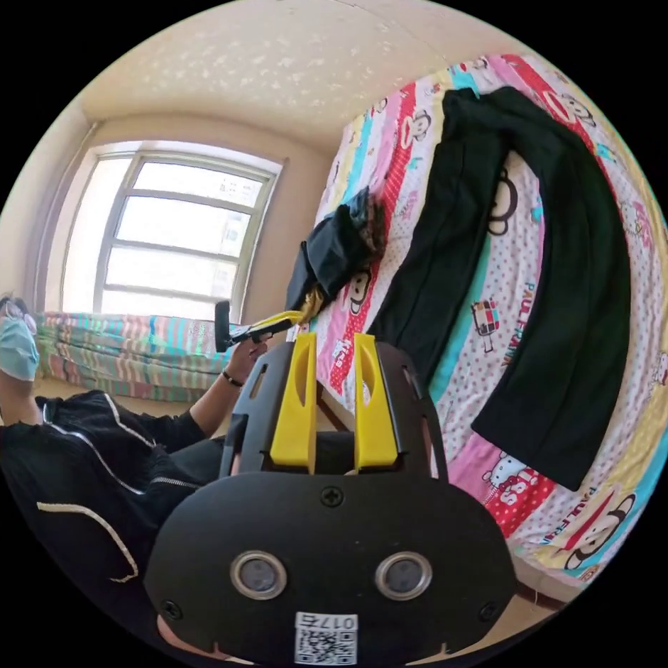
How far away does the point at (409, 272) sit from the point where this was shot? (Unit: centimetres) Leave out the unit.
43.6
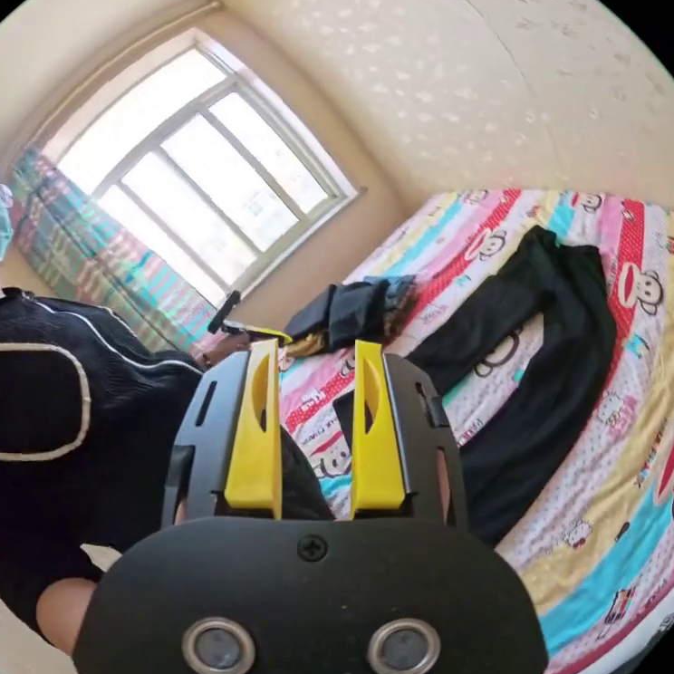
How far away does the point at (232, 454) sit from the point where this was shot? (Unit: centimetres) Leave out the unit.
6.5
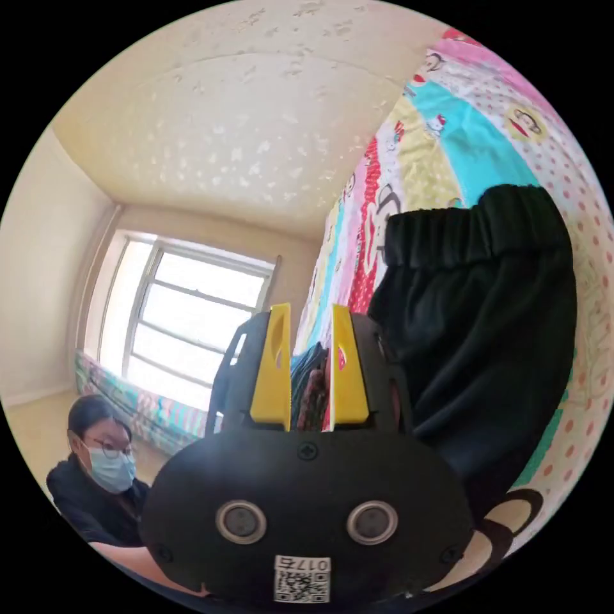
How far away does the point at (308, 176) sit from the point where this was shot? (Unit: centimetres) Leave out the unit.
68.3
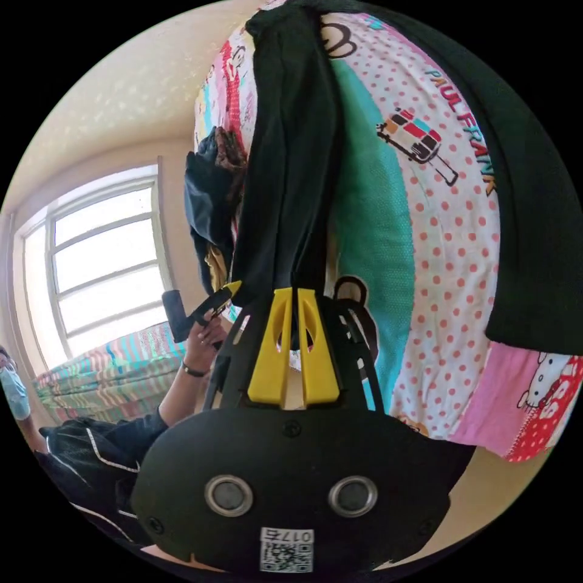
How far away does the point at (139, 291) sit from the point where this was shot? (Unit: centimetres) Leave out the unit.
100.4
